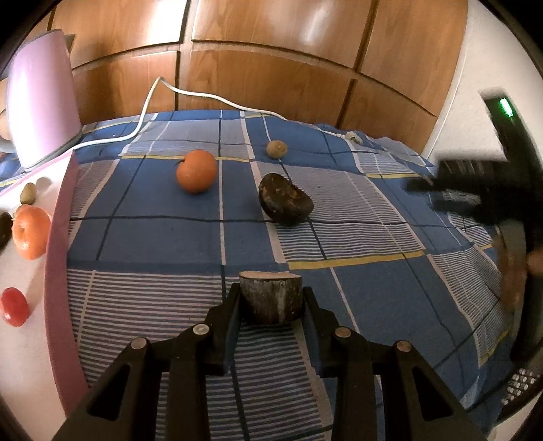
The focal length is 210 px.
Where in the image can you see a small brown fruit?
[28, 193]

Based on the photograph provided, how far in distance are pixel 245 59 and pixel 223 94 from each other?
92 mm

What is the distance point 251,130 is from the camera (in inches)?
12.48

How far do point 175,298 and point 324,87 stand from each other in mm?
501

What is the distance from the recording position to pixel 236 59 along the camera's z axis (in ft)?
1.001

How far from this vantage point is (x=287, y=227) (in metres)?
0.174

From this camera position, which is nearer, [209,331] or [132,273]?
[209,331]

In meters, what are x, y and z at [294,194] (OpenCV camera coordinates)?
(0.020, -0.035, 0.169)

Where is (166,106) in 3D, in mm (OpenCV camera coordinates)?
(-221, -278, 341)

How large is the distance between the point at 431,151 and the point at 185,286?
82.3 cm

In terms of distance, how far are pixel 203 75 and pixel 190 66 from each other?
0.117 feet

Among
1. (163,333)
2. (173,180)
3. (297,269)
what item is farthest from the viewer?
(173,180)

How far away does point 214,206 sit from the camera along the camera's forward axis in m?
0.174

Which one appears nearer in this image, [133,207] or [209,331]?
[209,331]

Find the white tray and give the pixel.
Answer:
(31, 339)

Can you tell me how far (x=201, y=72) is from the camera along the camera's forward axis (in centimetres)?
31.0

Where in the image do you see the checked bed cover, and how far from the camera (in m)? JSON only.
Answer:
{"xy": [170, 244], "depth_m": 0.136}

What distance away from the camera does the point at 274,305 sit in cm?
9.3

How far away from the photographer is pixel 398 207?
9.76 inches

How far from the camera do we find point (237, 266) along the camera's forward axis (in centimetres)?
13.7

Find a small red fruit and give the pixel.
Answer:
(14, 307)
